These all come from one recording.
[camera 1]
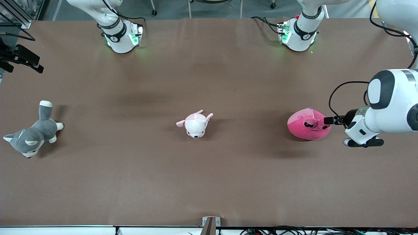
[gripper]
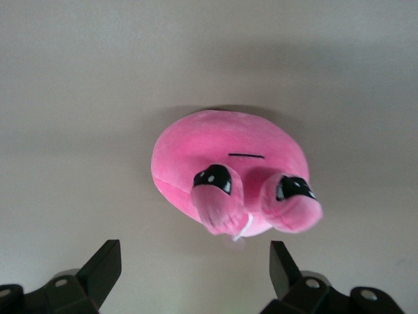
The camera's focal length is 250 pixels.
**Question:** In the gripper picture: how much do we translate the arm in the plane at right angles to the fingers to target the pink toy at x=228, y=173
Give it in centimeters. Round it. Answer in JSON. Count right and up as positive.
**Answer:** {"right_cm": 3, "up_cm": 5}

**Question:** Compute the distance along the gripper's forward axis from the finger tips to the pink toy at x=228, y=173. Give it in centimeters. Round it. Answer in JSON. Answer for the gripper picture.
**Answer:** {"value_cm": 5}

